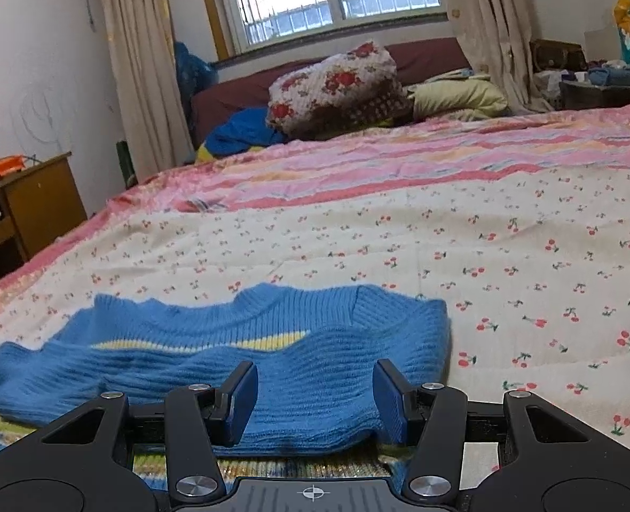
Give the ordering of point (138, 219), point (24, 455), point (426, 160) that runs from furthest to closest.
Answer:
1. point (426, 160)
2. point (138, 219)
3. point (24, 455)

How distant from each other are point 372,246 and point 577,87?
5.053 feet

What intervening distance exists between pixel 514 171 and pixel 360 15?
208.3 cm

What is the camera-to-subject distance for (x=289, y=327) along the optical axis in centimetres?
29.9

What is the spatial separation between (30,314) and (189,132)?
80.63 inches

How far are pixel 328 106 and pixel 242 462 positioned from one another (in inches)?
63.80

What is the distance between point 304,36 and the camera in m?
2.11

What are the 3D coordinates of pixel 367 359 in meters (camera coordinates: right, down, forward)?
(0.031, 0.060, 0.228)

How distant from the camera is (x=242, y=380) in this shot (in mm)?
107

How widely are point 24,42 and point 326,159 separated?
6.708 feet

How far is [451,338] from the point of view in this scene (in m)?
0.25

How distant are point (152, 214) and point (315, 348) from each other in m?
0.49

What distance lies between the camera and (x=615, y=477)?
1.86 inches

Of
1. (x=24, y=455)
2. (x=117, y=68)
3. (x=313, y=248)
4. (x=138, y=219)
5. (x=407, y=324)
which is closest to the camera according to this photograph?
(x=24, y=455)

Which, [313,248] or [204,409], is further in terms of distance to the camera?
[313,248]

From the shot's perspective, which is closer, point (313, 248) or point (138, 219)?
point (313, 248)

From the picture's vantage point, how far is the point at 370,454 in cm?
17.1

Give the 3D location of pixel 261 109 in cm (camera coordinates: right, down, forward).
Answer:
(-28.2, -78.5, 202.2)

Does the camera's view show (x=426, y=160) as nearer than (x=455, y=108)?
Yes

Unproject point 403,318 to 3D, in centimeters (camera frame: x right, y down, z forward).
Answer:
(6.2, 4.3, 27.0)

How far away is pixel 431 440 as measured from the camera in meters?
0.07

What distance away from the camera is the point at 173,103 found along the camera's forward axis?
2.20m

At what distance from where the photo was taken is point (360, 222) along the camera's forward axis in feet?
1.60
